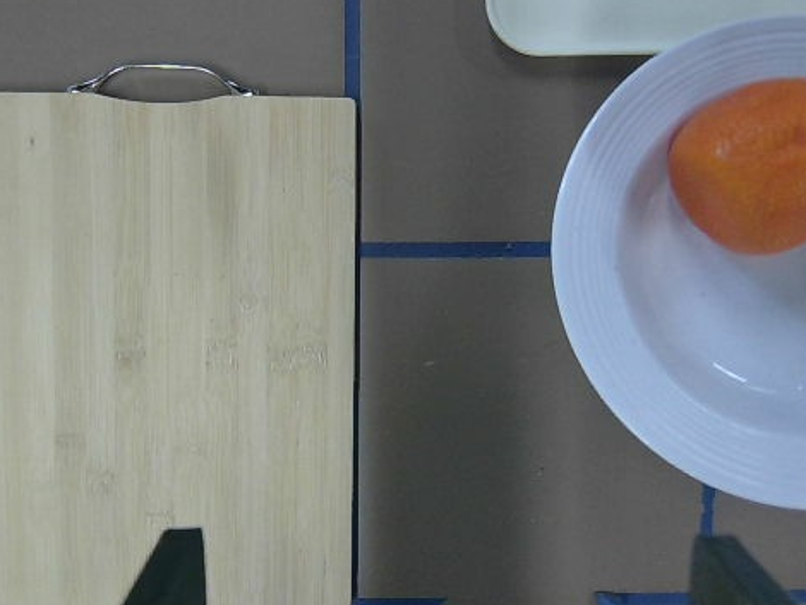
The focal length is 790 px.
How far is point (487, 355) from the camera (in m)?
0.53
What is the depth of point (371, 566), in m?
0.54
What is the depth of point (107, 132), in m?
0.50
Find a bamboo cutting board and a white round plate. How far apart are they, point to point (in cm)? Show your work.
Bamboo cutting board: at (163, 345), depth ≈ 51.2 cm
White round plate: at (628, 345), depth ≈ 44.8 cm
Gap in the image plane ≈ 27.8 cm
Depth gap = 51.2 - 44.8 = 6.4 cm
Straight-line distance = √(gap in the image plane² + depth gap²) = √(27.8² + 6.4²) = 28.5 cm
